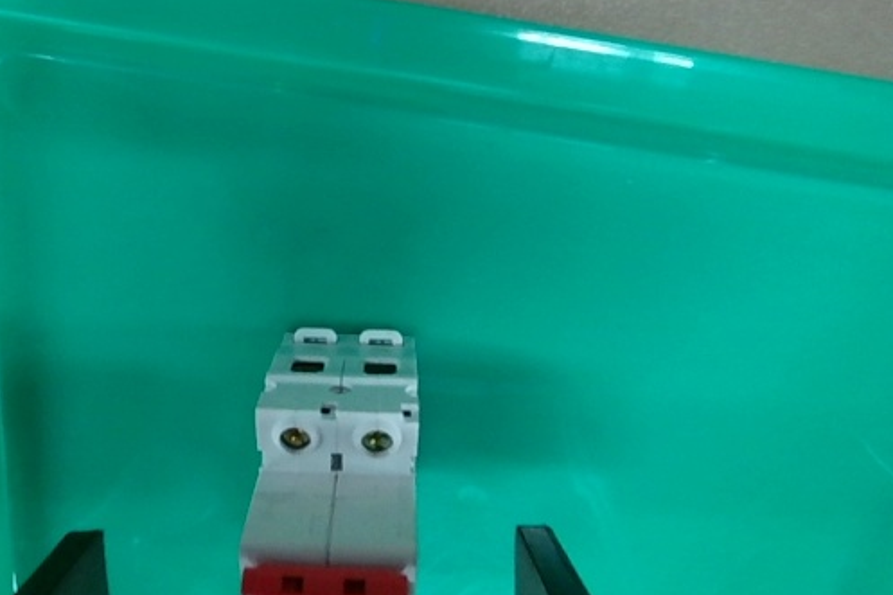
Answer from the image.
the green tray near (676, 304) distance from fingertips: 11 centimeters
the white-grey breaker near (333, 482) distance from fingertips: 2 centimeters
